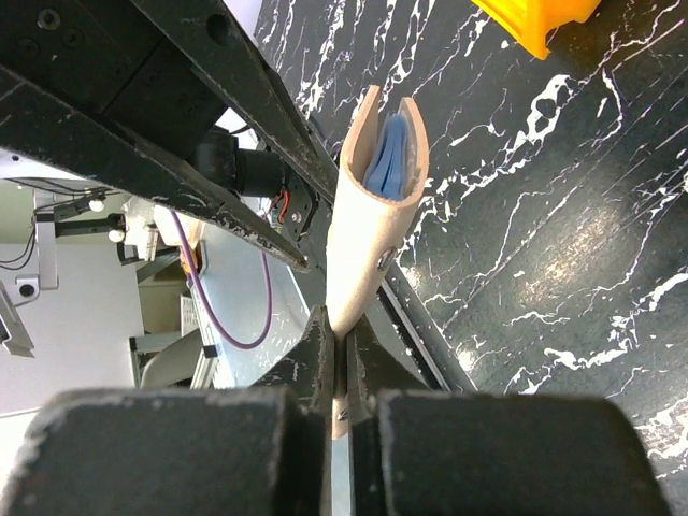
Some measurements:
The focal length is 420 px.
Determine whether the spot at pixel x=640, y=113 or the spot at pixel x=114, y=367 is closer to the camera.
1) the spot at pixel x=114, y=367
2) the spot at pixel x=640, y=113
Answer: 2
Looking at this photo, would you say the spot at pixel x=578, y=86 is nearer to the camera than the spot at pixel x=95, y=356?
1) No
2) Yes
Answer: 2
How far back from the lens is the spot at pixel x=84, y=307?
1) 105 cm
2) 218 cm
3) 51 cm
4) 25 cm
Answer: 2
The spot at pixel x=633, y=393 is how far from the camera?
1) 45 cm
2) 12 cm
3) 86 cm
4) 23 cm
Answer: 4
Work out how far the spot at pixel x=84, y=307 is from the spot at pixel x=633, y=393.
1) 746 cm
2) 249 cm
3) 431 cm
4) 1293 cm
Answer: 2
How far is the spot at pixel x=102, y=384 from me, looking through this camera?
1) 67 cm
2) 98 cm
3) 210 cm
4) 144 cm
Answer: 3
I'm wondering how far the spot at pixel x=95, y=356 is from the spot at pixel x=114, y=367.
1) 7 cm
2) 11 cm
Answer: 2
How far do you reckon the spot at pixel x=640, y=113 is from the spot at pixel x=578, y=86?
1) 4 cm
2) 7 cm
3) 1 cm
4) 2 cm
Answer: 1
